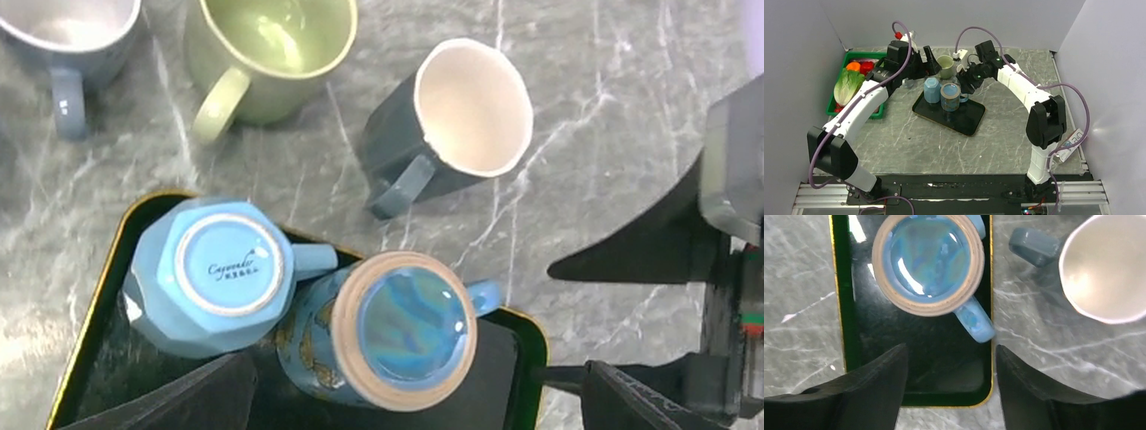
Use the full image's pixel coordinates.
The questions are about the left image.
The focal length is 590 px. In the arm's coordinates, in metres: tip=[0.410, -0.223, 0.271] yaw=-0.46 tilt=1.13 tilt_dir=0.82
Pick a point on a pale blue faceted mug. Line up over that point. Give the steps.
Pale blue faceted mug: at (216, 274)
Where the gripper would land: (224, 382)
Error right in the picture ≈ -0.028 m
Error up in the picture ≈ 0.045 m
Picture right, in the arm's axes = (cos(yaw), sin(yaw)) = (cos(-0.46), sin(-0.46)) = (0.896, -0.444)
Picture up, in the arm's axes = (-sin(yaw), cos(yaw)) = (0.444, 0.896)
Move = error right × picture right + error up × picture up = -0.028 × (0.896, -0.444) + 0.045 × (0.444, 0.896) = (-0.005, 0.053) m
New position = tip + move = (0.410, -0.223) + (-0.005, 0.053) = (0.405, -0.170) m
Distance to move = √((-0.005)² + 0.053²) = 0.053 m
Lined up before moving (within 0.02 m)? 0.053 ≥ 0.02, so no
